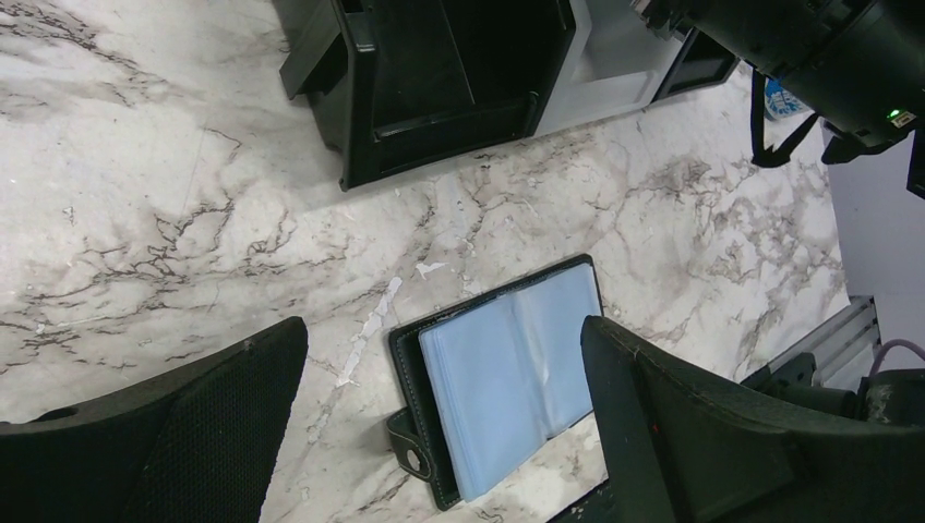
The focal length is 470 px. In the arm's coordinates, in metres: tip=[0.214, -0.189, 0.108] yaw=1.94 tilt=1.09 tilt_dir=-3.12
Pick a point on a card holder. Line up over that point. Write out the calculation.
Card holder: pixel (416, 429)
Going straight down, the gripper lands at: (335, 324)
Offset right in the image: about 0.043 m
Offset up in the image: about -0.055 m
Image right, in the arm's axes = (cos(yaw), sin(yaw)) = (cos(1.94), sin(1.94)) = (-0.361, 0.933)
Image up, in the arm's axes = (-sin(yaw), cos(yaw)) = (-0.933, -0.361)
Move = offset right * image right + offset up * image up = 0.043 * (-0.361, 0.933) + (-0.055) * (-0.933, -0.361) = (0.036, 0.060) m
New position = tip + move = (0.214, -0.189) + (0.036, 0.060) = (0.250, -0.129) m
Length of the move = sqrt(0.036^2 + 0.060^2) = 0.070 m
Lined up to begin with (within 0.02 m)? 0.070 >= 0.02, so no
